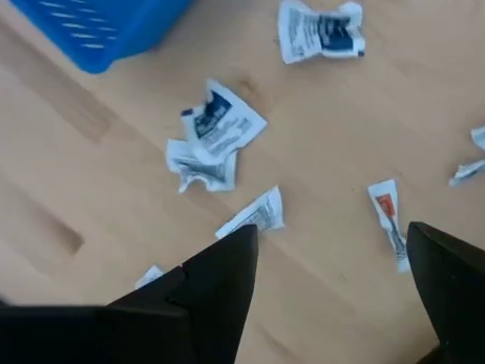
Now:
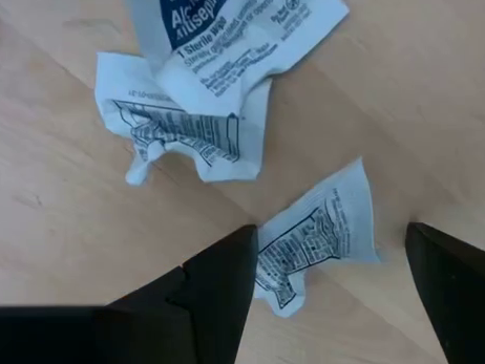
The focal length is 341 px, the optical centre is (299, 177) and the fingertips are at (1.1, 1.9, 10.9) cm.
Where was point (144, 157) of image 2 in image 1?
[185, 181]
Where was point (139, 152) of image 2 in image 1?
[183, 179]
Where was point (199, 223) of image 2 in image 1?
[207, 213]
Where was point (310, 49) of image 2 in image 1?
[252, 138]
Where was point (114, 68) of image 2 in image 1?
[174, 145]
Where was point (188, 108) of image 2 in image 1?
[203, 162]
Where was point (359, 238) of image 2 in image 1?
[277, 217]
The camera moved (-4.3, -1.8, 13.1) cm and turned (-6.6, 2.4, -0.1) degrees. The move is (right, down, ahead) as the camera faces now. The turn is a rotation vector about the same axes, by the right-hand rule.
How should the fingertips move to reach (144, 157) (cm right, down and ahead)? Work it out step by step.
In image 1: (185, 181)
Lens distortion: small, but there's too little parallax to triangulate reliably
Estimated depth ≈ 9.5 cm
Right of the camera = (x - centre x) * depth / focal length = (144 - 299) * 9.5 / 341 = -4.3 cm
Down from the camera = (y - centre y) * depth / focal length = (157 - 177) * 9.5 / 341 = -0.6 cm
From the fingertips = (right, down, depth) - fingertips = (-4.3, -0.6, 9.5) - (1.1, 1.9, 10.9) = (-5.4, -2.5, -1.4) cm
Is that point where the fingertips would close? no
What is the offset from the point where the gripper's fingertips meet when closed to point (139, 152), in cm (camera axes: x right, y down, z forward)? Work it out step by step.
In image 1: (183, 179)
Lens distortion: small
With the camera's turn undone = (183, 179) rotated by (6.6, -2.4, 0.1) degrees = (166, 139)
Shift in x = 166 - 139 = 27 px
Pixels from centre = 166 - 299 = -133 px
Depth = (focal length * move right - pixels from centre * move ahead) / shift = (341 * (-4.3) - (-133) * 13.1) / 27 = (-1466.3 - (-1742.3)) / 27 = 276 / 27 = 10.2 cm
Right of the camera = (x - centre x) * depth / focal length = (139 - 299) * 10.2 / 341 = -4.8 cm
Down from the camera = (y - centre y) * depth / focal length = (152 - 177) * 10.2 / 341 = -0.7 cm
From the fingertips = (right, down, depth) - fingertips = (-4.8, -0.7, 10.2) - (1.1, 1.9, 10.9) = (-5.9, -2.6, -0.7) cm
Is that point where the fingertips would close? no
